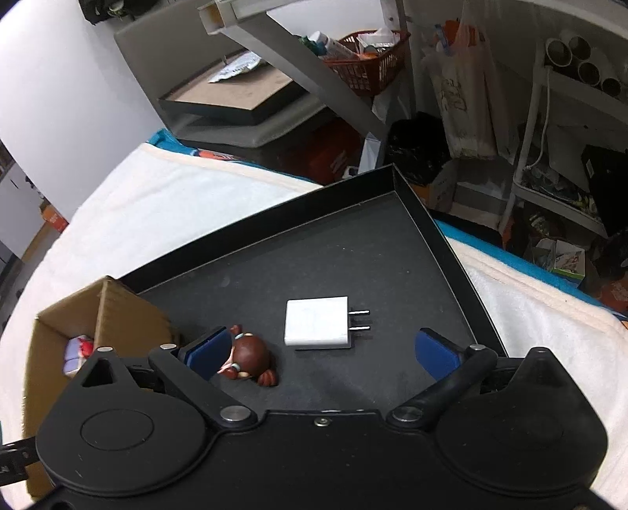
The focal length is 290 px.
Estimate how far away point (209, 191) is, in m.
0.348
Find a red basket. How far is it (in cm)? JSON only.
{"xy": [367, 65], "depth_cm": 37.8}
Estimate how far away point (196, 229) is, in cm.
31.5
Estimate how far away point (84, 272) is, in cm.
35.4
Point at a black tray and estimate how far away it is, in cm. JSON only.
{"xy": [353, 251], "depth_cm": 24.0}
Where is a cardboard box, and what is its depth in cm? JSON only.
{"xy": [105, 309], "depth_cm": 15.3}
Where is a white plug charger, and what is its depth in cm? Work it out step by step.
Pixel: (318, 322)
Endpoints: (325, 298), (327, 349)
Apparent span = sqrt((327 - 325)^2 + (349 - 298)^2) = 51 px
Physical span: about 3.6 cm
Distance from the camera = focal length * physical span / apparent span = 290 * 3.6 / 51 = 20.5 cm
